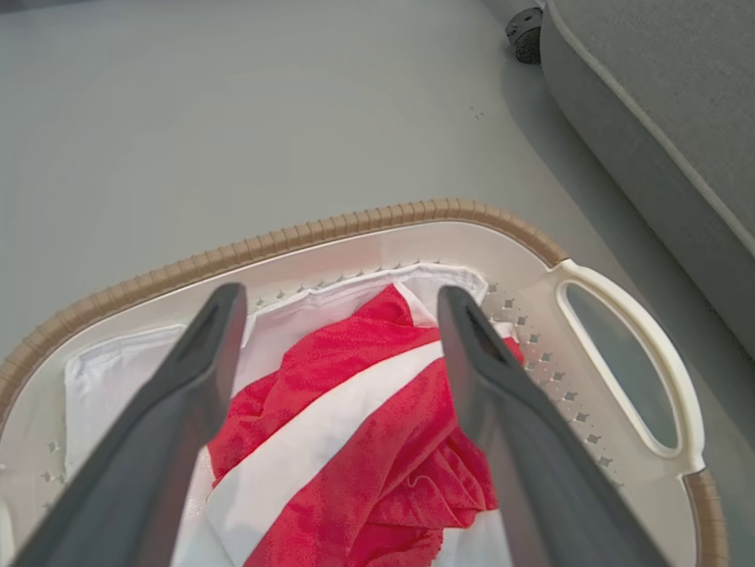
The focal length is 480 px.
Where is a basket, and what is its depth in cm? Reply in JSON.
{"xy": [451, 231], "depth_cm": 26.9}
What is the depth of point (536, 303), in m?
0.269
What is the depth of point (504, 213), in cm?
25.9
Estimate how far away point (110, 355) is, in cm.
21.9
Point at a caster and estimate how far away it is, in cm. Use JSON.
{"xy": [526, 23], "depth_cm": 54.6}
